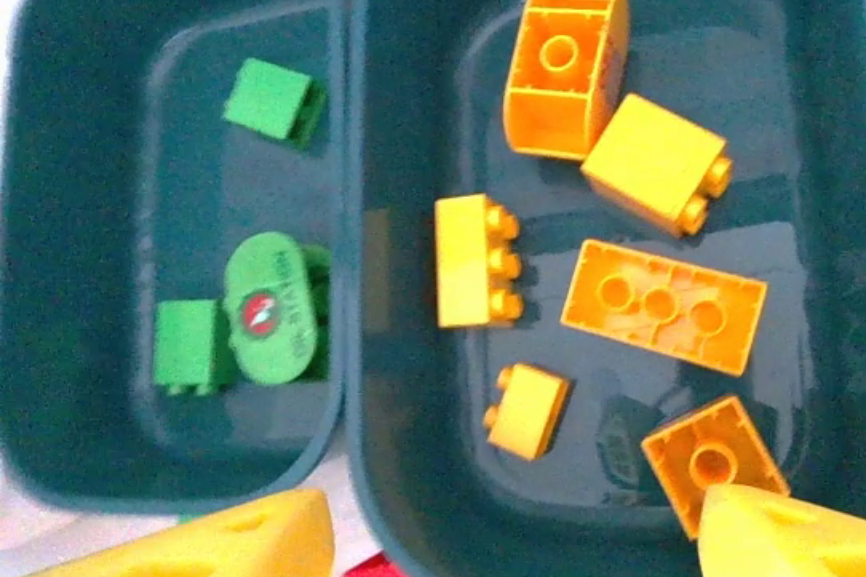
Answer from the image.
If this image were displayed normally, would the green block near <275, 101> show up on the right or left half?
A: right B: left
B
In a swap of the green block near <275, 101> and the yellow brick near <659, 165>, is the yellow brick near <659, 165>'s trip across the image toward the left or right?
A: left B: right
A
